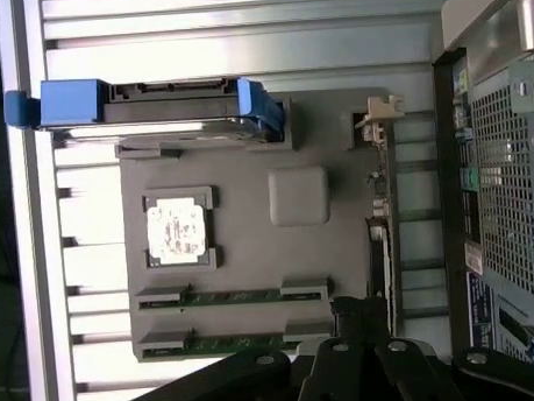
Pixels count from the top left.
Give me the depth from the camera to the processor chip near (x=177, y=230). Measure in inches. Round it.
14 in
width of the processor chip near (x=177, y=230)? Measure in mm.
44 mm
